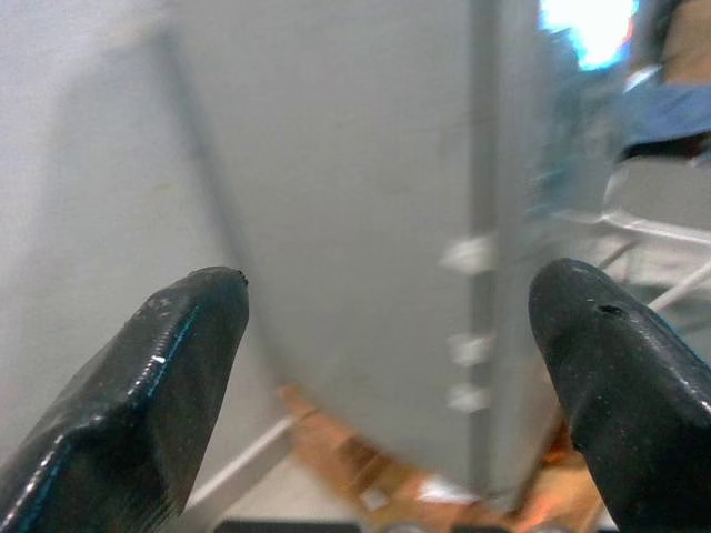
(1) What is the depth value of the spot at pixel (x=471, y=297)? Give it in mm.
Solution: Roughly 426 mm.
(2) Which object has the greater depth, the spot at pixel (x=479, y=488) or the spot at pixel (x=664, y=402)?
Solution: The spot at pixel (x=479, y=488) sits farther back.
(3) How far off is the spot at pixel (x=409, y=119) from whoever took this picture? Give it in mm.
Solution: 362 mm from the camera.
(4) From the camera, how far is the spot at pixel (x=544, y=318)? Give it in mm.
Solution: That's 96 mm.
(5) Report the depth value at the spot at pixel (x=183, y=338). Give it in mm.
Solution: Around 68 mm.
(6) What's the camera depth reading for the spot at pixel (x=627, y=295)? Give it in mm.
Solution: Approximately 78 mm.
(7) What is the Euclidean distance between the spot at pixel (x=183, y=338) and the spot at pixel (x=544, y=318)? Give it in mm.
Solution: approx 71 mm
